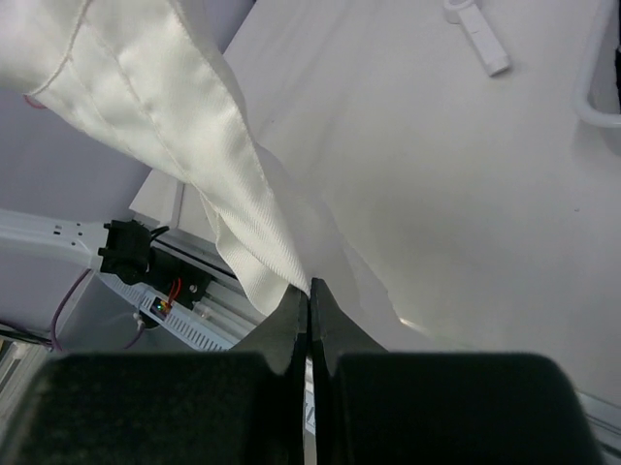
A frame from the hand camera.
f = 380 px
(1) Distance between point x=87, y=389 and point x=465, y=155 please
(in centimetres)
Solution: Approx. 55.4 centimetres
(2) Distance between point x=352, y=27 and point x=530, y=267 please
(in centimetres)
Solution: Approx. 60.0 centimetres
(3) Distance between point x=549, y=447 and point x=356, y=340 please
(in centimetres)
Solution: Approx. 5.9 centimetres
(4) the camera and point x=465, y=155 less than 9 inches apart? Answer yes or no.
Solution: No
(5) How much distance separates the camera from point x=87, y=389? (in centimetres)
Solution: Approx. 3.2 centimetres
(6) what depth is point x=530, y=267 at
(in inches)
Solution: Approx. 16.7 inches
